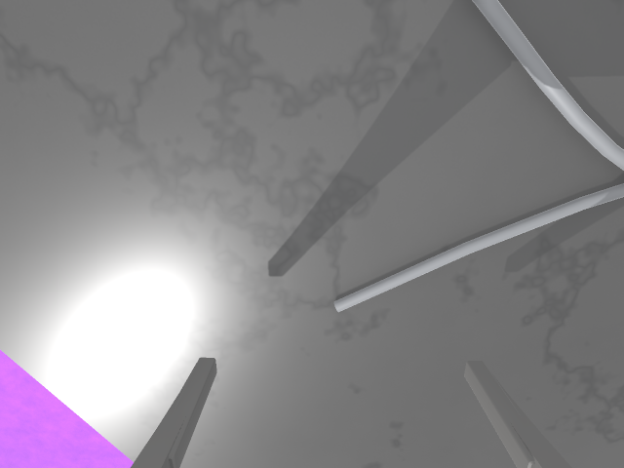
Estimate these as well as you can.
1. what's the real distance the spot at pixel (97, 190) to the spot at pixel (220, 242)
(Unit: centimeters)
roughly 5.8 cm
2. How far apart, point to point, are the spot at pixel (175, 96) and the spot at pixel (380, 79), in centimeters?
roughly 8.4 cm
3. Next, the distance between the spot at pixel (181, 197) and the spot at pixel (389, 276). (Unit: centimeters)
roughly 10.5 cm
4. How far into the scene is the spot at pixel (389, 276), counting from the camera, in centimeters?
roughly 16.2 cm
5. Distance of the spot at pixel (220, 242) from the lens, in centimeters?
roughly 15.5 cm
